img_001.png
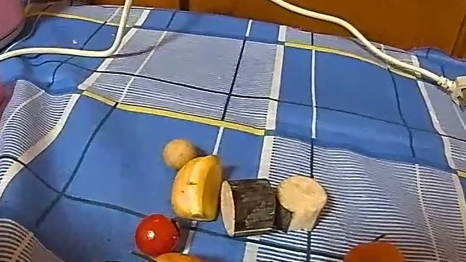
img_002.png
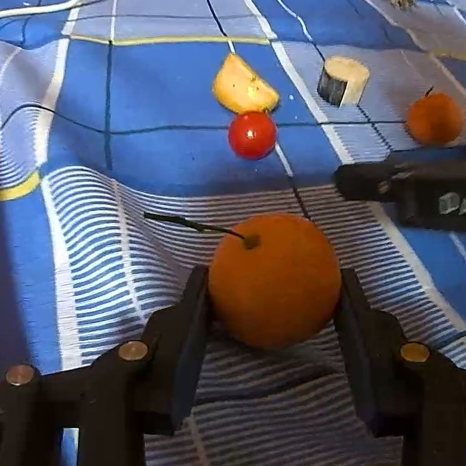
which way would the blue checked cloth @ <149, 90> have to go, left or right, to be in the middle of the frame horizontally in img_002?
right

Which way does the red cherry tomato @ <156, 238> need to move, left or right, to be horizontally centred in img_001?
right

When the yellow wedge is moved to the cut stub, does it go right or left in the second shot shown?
right

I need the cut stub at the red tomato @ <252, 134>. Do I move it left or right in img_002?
left

